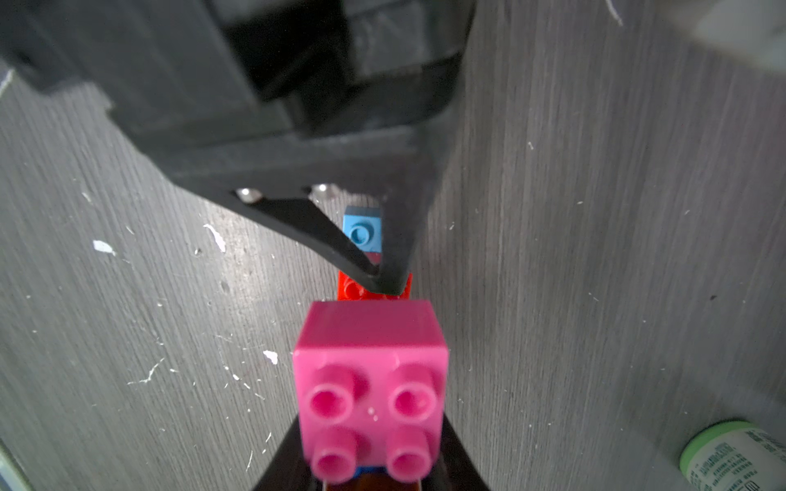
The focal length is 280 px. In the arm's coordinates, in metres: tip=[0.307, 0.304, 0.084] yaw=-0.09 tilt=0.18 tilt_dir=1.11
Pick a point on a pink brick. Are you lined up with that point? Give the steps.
Pink brick: at (372, 348)
Where the gripper would land: (376, 303)
Gap right in the image ≈ -0.005 m
Gap up in the image ≈ 0.042 m (measured in the arm's xy plane; from this camera angle, the point appears below the landing spot)
Image right, in the arm's axes = (cos(yaw), sin(yaw)) = (cos(-0.09), sin(-0.09)) = (0.996, -0.090)
Image up, in the arm's axes = (-sin(yaw), cos(yaw)) = (0.090, 0.996)
Move = gap right × image right + gap up × image up = -0.005 × (0.996, -0.090) + 0.042 × (0.090, 0.996) = (-0.001, 0.042) m
Target = tip + move = (0.307, 0.304) + (-0.001, 0.042) = (0.306, 0.346) m
Distance to move = √((-0.001)² + 0.042²) = 0.042 m
Lined up (within 0.02 m)? 0.042 ≥ 0.02, so no
